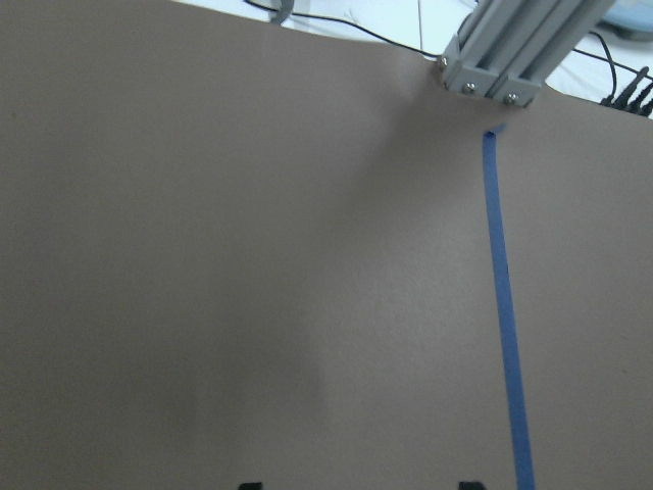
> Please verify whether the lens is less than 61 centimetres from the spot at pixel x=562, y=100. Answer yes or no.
yes
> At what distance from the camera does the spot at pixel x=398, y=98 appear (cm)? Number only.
32.5
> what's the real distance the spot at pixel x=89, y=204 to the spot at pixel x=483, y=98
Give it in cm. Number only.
26.6
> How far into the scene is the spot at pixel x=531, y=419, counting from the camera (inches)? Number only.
9.6
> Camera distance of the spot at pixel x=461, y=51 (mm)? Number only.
319
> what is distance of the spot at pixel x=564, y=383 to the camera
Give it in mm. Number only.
259
